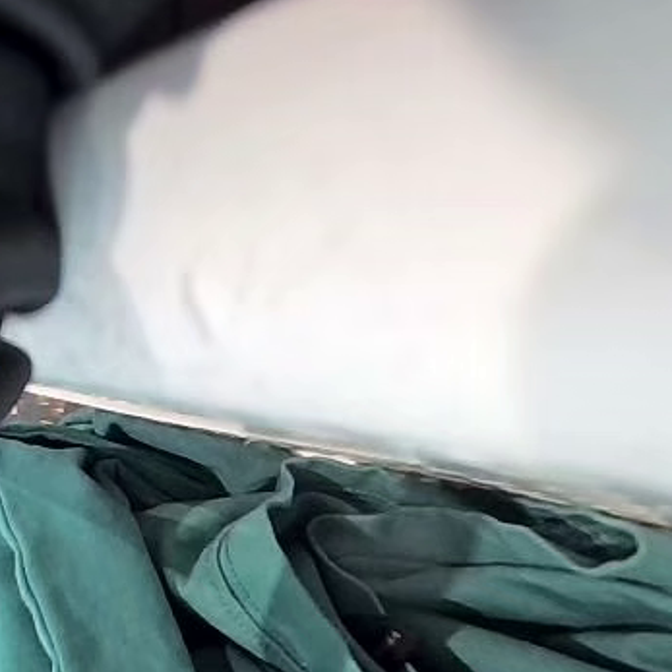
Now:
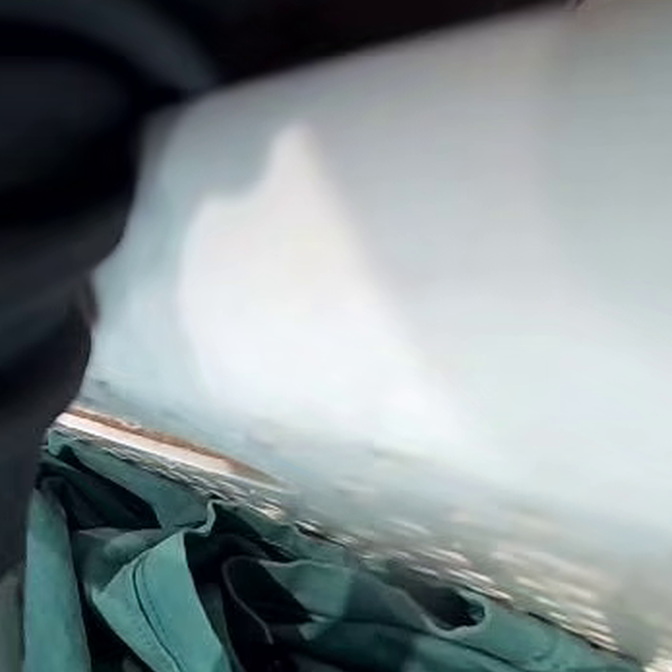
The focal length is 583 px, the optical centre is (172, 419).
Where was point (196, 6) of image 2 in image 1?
on the gripper
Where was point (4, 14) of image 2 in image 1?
on the gripper
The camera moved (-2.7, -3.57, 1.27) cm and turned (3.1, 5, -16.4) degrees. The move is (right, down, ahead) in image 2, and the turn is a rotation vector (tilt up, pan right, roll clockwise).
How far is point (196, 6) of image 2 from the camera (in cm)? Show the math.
Same point in image 1: it moves with the camera, so can't triangulate
Depth by eye: about 4.9 cm
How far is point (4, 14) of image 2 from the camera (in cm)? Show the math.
Same point in image 1: it moves with the camera, so can't triangulate
Depth by eye: about 4.2 cm
